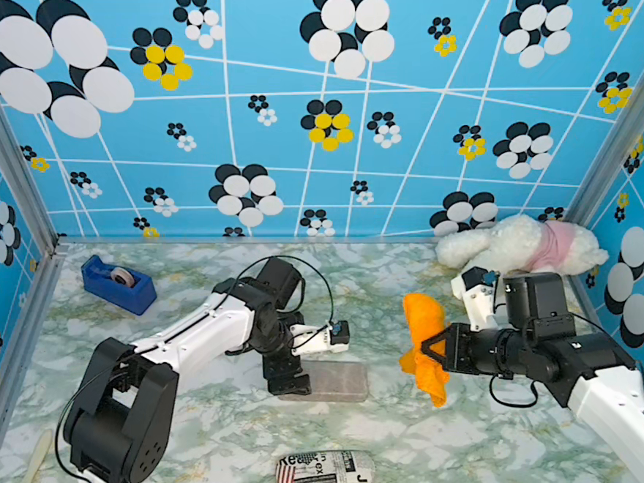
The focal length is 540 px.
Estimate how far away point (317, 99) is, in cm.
101.3
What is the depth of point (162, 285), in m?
1.150
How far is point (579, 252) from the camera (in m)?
1.078
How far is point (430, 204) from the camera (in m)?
1.203
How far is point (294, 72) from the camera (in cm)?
96.7
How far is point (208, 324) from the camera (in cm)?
63.3
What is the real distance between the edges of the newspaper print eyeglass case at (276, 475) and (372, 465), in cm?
15.5
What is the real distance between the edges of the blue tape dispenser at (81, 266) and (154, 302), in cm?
16.5
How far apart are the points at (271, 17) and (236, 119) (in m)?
0.205
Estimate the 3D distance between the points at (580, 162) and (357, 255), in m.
0.492
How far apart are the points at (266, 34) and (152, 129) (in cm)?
28.9
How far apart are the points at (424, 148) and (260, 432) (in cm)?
64.4
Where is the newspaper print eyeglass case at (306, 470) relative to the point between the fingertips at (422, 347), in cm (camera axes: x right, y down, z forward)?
-17.3, 20.2, 4.2
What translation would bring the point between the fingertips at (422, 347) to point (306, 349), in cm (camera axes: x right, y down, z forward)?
-17.5, 0.5, 1.2
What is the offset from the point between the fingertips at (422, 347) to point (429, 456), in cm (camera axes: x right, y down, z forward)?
3.6, 19.4, 9.1
